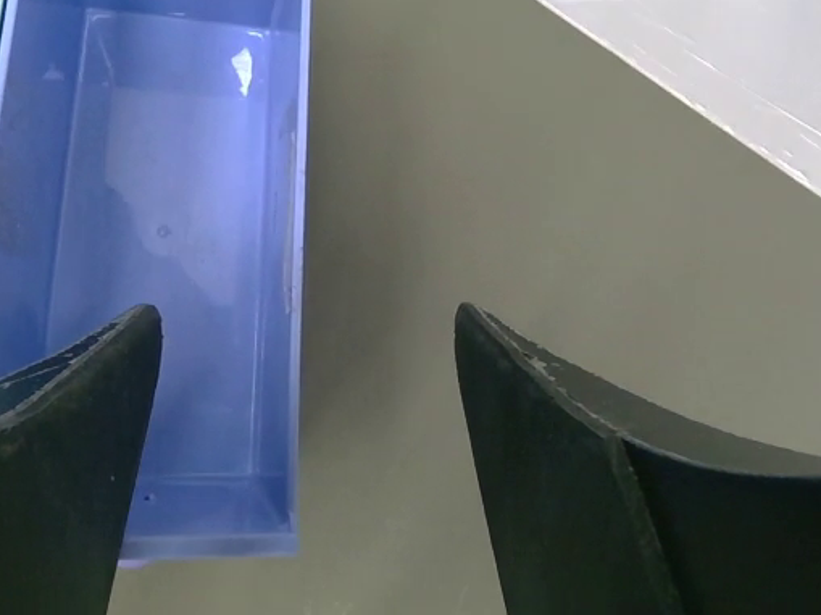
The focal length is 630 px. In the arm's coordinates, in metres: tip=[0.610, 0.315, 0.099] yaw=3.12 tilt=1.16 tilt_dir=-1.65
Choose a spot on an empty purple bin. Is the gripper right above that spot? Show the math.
Empty purple bin: at (144, 212)
Going straight down, the gripper lands at: (302, 323)
Gap right in the image ≈ -0.048 m
Gap up in the image ≈ 0.045 m
Image right, in the arm's axes = (cos(yaw), sin(yaw)) = (cos(3.12), sin(3.12)) = (-1.000, 0.022)
Image up, in the arm's axes = (-sin(yaw), cos(yaw)) = (-0.022, -1.000)
Move = gap right · image right + gap up · image up = -0.048 · (-1.000, 0.022) + 0.045 · (-0.022, -1.000) = (0.047, -0.046) m
New position = tip + move = (0.610, 0.315) + (0.047, -0.046) = (0.657, 0.269) m
Distance to move = √(0.047² + (-0.046)²) = 0.066 m
Lined up (within 0.02 m)? 0.066 ≥ 0.02, so no
